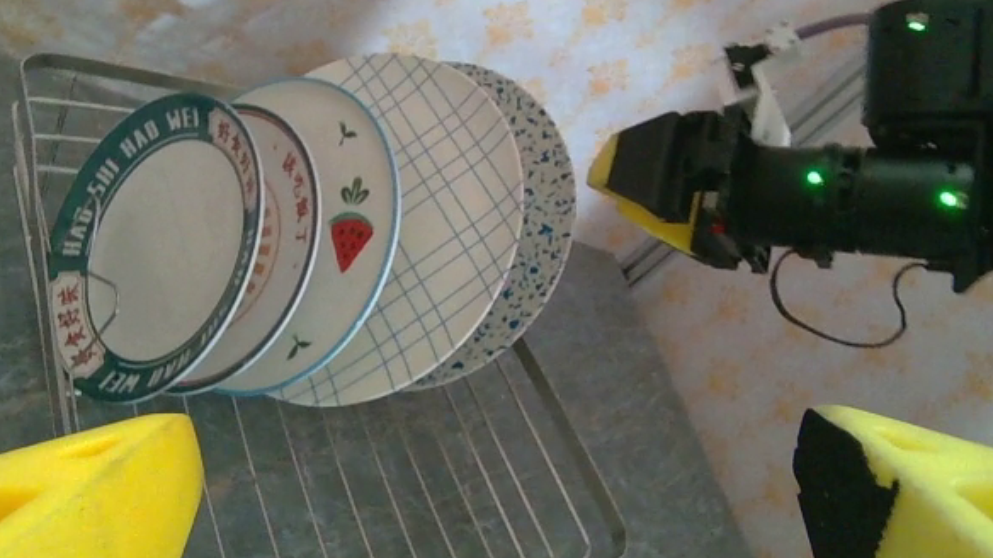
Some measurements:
tool tip to the dark-rimmed plate at column 152, row 249, distance please
Give it in meters. Number only. -> 0.360
What's the horizontal offset of the plaid plate at column 451, row 198 from the tool tip in this view? Give it in meters. -> left by 0.033
How much do the fingers need to go left or right to get in line with the strawberry plate at column 344, row 233? Give it in meters. -> left by 0.096
